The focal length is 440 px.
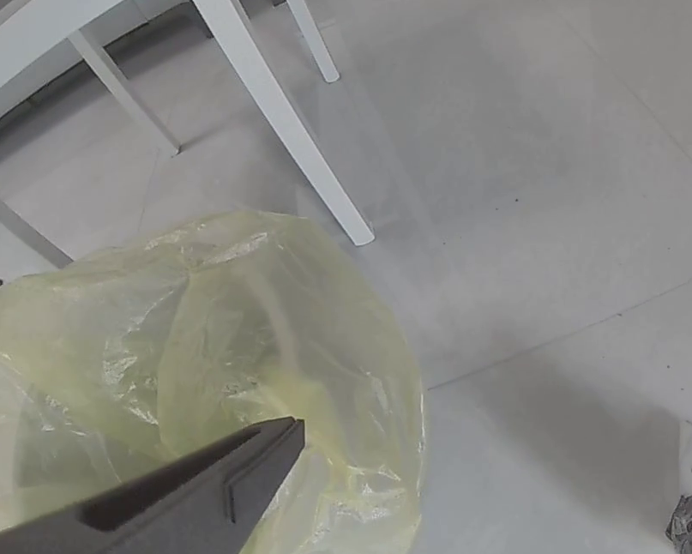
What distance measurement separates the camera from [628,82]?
491mm

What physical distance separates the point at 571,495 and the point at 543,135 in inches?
16.56

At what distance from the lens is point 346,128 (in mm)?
676

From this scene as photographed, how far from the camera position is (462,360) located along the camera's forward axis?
42.6 centimetres

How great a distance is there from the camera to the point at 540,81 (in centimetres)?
56.2

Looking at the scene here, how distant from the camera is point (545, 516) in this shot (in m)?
0.33

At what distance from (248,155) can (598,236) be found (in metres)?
0.57

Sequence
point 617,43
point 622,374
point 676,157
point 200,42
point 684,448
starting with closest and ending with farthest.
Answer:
point 684,448 < point 622,374 < point 676,157 < point 617,43 < point 200,42

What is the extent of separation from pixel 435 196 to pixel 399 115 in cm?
18.1

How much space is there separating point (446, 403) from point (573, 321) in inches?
5.72

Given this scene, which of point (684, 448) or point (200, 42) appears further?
point (200, 42)

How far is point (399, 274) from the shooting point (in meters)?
0.51

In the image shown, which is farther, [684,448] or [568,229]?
[568,229]

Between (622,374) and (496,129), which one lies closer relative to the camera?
(622,374)

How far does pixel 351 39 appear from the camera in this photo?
82.6 cm

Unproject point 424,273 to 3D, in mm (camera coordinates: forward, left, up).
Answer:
(492, -85, 4)

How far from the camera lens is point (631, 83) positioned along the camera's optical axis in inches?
19.25

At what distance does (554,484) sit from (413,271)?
0.867ft

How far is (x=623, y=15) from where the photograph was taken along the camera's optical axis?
56.3 cm

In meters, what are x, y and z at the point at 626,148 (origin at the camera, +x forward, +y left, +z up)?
(0.447, -0.332, 0.151)

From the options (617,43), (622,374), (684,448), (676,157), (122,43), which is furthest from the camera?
(122,43)

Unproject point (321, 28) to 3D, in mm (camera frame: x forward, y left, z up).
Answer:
(897, 78, 526)

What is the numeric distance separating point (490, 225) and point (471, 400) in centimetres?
19.7
